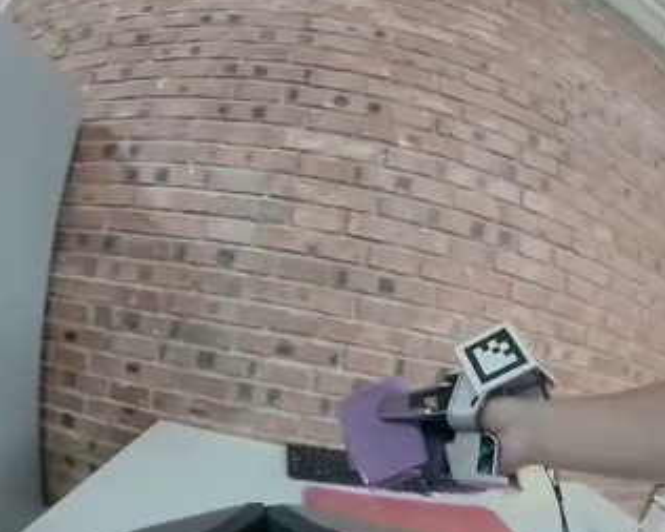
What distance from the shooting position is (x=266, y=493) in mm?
423

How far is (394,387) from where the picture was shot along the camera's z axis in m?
0.393

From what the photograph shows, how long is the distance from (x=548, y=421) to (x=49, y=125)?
3.067 feet

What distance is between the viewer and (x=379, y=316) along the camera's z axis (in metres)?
0.712

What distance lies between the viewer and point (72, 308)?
1.988ft

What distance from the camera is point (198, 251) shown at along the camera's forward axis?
0.671m

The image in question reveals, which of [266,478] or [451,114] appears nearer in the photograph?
[266,478]

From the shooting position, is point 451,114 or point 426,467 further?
point 451,114

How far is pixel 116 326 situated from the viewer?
2.028ft

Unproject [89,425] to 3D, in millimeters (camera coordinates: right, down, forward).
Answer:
(-598, 372, 567)

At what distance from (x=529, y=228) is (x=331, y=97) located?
1.866 feet

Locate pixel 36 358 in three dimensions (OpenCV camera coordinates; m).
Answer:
(-0.659, 0.171, 0.502)

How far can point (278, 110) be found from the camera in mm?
740

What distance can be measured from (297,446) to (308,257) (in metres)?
0.416

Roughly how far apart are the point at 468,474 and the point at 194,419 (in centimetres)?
59.3

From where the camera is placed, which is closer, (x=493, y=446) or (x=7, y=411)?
(x=493, y=446)

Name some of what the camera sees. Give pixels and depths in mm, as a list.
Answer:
- cloth (386,434): 355 mm

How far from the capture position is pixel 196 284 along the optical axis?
0.661 meters
